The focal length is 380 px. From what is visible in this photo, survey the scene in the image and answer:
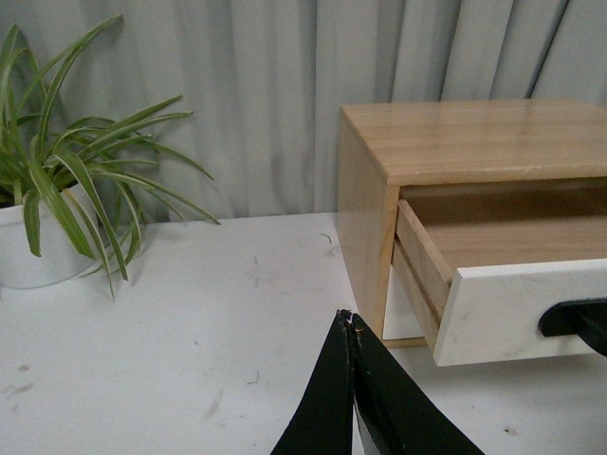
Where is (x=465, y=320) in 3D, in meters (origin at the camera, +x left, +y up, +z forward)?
(-0.098, -0.053, 0.229)

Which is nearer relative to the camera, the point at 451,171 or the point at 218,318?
the point at 451,171

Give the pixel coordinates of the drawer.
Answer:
[512, 303]

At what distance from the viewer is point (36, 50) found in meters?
0.50

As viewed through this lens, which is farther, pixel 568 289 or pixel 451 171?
pixel 451 171

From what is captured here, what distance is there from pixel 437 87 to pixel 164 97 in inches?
15.93

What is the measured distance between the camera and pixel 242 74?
0.53 metres

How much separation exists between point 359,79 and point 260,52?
0.477 ft

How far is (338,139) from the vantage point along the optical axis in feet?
1.94

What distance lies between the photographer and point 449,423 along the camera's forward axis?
6.4 centimetres

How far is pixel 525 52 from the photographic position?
0.54 meters

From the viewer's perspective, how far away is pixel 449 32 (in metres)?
0.53

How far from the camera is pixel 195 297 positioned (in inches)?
19.49

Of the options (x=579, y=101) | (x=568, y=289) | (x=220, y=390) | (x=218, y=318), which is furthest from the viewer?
(x=579, y=101)

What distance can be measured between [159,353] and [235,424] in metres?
0.13

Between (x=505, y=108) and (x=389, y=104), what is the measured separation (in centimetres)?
15.2

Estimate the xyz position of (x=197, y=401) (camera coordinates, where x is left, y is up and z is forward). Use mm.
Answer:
(102, -163, 365)

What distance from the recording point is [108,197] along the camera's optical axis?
592mm
